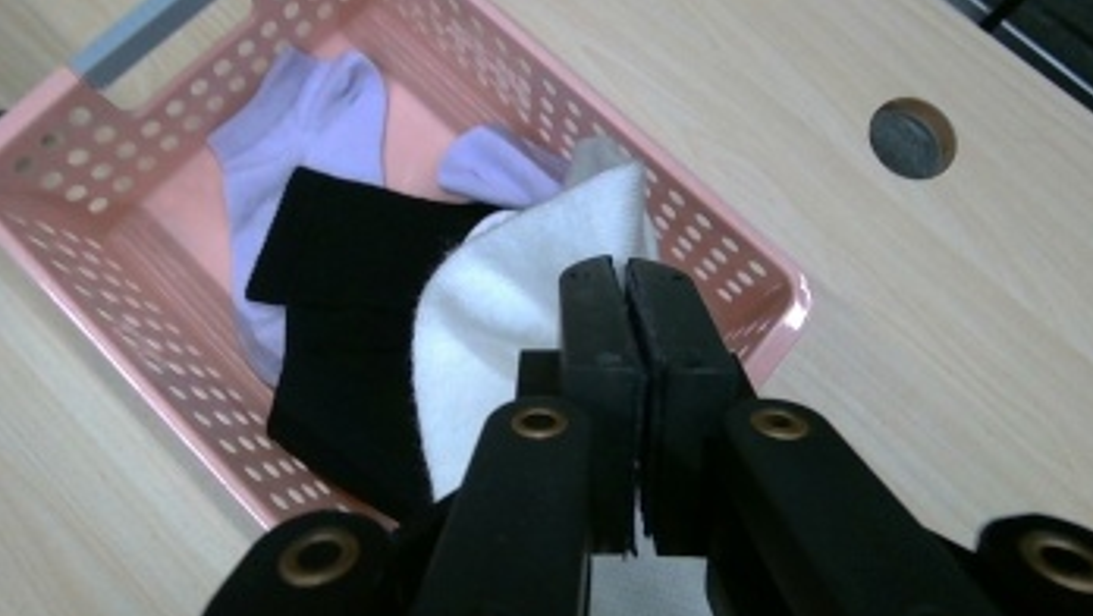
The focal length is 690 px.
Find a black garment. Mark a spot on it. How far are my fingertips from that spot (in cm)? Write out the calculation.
Where the fingertips would meet: at (615, 312), depth ≈ 11.2 cm
Black garment: at (359, 240), depth ≈ 34.4 cm
Ahead = object depth - fingertip depth = 34.4 - 11.2 = 23.2 cm
Right of the fingertips ≈ -11.0 cm
Down from the fingertips ≈ -2.3 cm
Total distance = sqrt(ahead^2 + right^2 + down^2) = sqrt(23.2^2 + (-11.0)^2 + (-2.3)^2) = 25.8 cm
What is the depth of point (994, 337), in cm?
35.3
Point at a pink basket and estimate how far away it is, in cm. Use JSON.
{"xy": [89, 177], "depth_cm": 31.9}
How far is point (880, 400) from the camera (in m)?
0.345
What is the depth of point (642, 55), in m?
0.384
